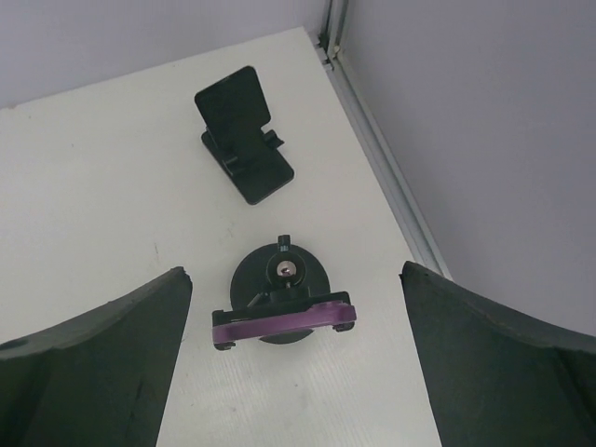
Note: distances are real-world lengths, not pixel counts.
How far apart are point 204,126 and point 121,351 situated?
16.60 inches

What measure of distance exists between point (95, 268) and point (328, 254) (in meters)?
0.270

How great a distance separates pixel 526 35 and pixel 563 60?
3.4 cm

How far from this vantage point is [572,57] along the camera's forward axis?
0.755 feet

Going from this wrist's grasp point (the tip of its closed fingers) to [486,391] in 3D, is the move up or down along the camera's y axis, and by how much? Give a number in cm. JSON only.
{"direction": "down", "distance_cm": 2.0}

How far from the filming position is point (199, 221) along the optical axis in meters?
0.437

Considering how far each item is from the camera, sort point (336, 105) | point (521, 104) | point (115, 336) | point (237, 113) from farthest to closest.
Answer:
point (336, 105), point (237, 113), point (521, 104), point (115, 336)

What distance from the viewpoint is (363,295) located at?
424 millimetres

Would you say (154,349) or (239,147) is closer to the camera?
(154,349)

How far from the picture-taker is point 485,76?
301mm

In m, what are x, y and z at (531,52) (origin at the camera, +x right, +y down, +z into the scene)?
(0.165, -0.125, 0.255)

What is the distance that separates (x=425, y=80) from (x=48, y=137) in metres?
0.456

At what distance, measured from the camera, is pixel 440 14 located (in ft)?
1.066

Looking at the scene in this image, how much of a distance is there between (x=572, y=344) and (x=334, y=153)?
16.69 inches

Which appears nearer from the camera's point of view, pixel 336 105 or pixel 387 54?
pixel 387 54

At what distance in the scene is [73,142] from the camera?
454 mm

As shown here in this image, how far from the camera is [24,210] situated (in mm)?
427

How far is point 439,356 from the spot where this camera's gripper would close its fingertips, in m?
0.063

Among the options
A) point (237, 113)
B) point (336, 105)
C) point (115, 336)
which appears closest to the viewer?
point (115, 336)

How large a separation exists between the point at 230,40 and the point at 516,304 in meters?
0.480

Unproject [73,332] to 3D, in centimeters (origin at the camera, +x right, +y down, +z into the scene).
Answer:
(-5.2, 2.4, 8.2)

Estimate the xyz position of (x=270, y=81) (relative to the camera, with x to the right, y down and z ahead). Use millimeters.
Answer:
(-39, -201, 495)

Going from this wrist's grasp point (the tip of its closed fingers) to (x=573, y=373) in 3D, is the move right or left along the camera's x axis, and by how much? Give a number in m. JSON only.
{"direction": "right", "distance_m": 0.044}

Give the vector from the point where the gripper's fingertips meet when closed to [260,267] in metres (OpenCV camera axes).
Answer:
(-0.043, 0.027, 0.265)

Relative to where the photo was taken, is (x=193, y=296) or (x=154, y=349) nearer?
(x=154, y=349)

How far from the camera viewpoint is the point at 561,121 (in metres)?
0.251

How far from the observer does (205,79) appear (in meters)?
0.490
